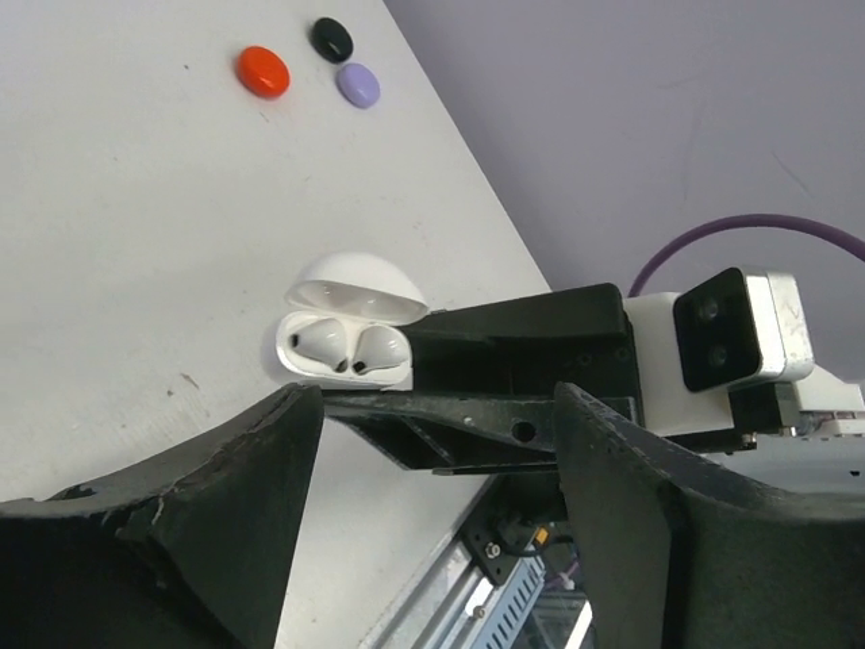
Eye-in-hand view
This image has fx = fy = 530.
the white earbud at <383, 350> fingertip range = 25 mm.
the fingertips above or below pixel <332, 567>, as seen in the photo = Above.
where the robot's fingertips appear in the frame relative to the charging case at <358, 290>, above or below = Below.
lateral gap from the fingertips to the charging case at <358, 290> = 22 mm left.
